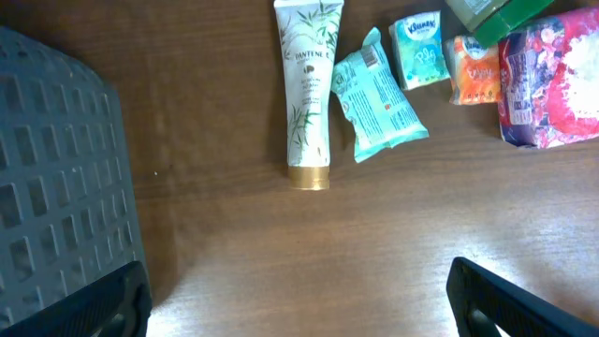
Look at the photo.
Query: With the gripper opened to 37 mm, will the orange pack fit between the fingers?
(1) No
(2) Yes
Result: 1
Query: Depth check: which is nearer the camera, the Pantene tube or the dark grey basket?
(1) the dark grey basket
(2) the Pantene tube
Result: 1
Query: How far off is the teal wipes packet at pixel 379,112 from whoever took this picture?
(1) 546 mm
(2) 327 mm
(3) 196 mm
(4) 910 mm
Result: 2
Query: Distance from the Pantene tube at pixel 309,18 to the teal wipes packet at pixel 379,112?
(1) 127 mm
(2) 262 mm
Result: 1
Query: Need depth of the orange pack from the camera.
(1) 331 mm
(2) 82 mm
(3) 165 mm
Result: 1
